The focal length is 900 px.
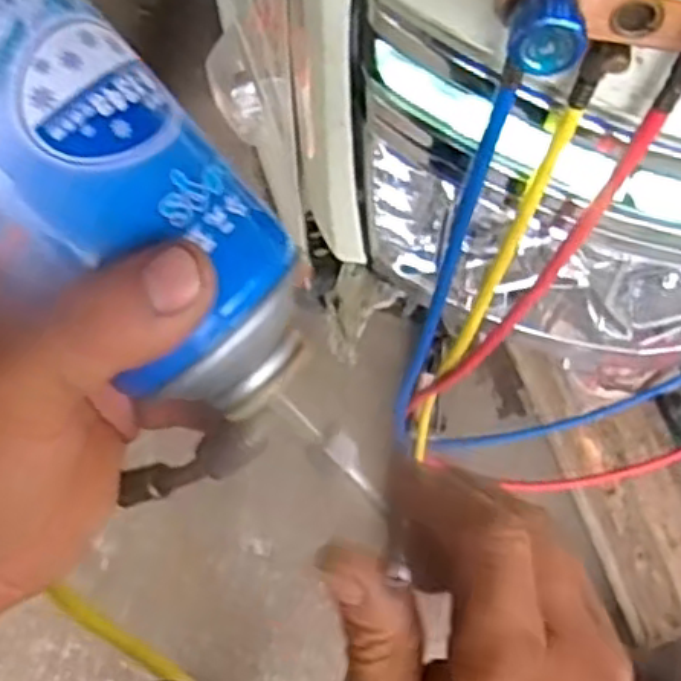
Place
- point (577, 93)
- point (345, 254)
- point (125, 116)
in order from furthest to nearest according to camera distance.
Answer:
point (345, 254) → point (577, 93) → point (125, 116)

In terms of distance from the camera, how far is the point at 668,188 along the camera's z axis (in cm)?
70.6

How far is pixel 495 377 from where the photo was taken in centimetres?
151.4

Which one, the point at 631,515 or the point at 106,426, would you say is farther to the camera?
the point at 631,515

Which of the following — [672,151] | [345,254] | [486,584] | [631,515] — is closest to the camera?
[486,584]

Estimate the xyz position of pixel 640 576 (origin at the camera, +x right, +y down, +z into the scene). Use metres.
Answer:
(0.429, 0.337, 1.295)

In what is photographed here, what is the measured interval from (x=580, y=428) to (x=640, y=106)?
3.120 feet

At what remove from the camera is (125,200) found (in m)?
0.218

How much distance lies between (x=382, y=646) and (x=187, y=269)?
0.394 feet

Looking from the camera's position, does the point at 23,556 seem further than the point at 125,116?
Yes

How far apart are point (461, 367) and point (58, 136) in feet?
2.062

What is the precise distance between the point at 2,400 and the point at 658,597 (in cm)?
124.1

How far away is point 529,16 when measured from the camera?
393mm

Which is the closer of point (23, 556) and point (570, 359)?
point (23, 556)

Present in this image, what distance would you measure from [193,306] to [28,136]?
55 mm

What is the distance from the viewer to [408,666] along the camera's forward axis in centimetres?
25.4

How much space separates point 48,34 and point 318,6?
377mm

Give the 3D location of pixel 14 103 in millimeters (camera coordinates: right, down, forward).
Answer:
(-76, -55, 208)

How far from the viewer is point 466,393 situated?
1505mm

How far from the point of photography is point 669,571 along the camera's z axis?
1.267 m

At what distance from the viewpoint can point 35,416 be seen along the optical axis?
21.8cm

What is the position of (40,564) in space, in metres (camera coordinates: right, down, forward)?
(-0.089, 0.066, 0.267)

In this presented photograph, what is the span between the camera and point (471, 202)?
0.565 meters
